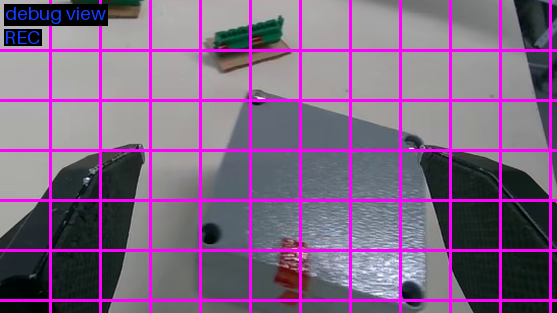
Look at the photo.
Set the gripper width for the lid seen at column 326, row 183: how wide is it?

Edge to edge, the lid seen at column 326, row 183 spans 75 millimeters.

